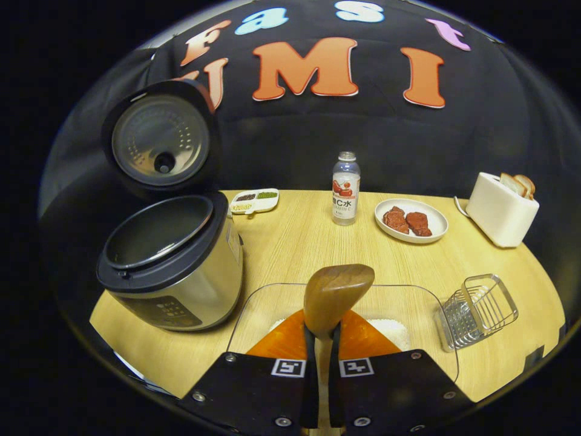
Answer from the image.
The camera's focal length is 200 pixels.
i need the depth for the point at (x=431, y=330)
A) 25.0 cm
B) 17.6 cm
B

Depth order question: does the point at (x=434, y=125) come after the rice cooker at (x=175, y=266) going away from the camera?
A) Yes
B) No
A

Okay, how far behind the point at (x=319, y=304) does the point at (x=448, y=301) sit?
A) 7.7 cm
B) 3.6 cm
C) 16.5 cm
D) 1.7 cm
A

